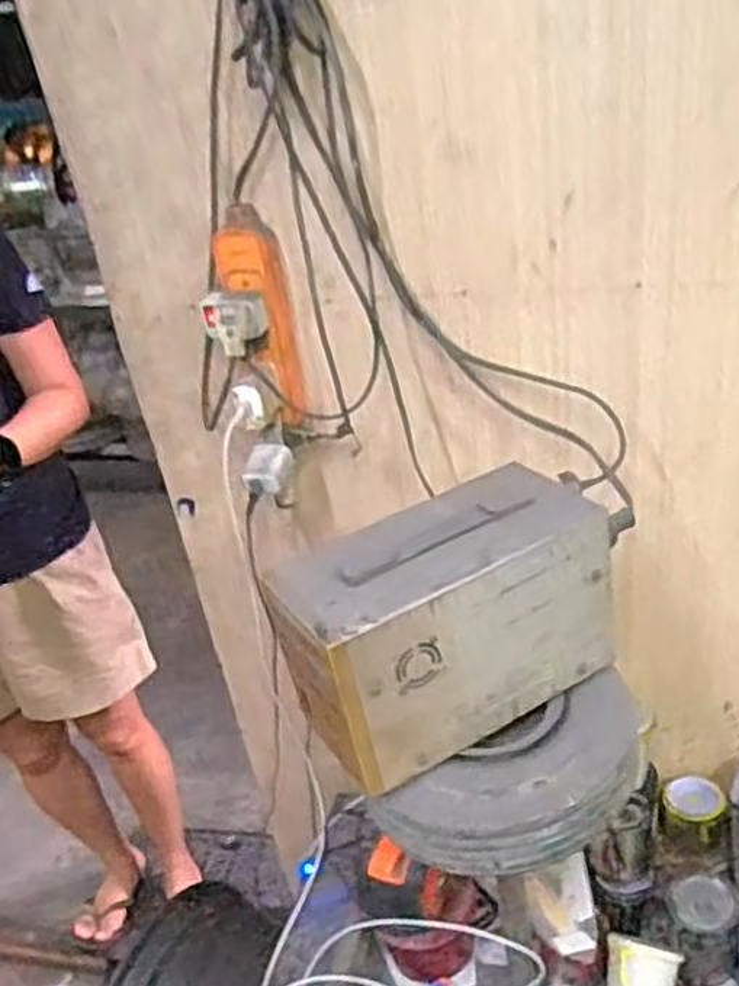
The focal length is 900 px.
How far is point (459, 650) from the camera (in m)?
0.68
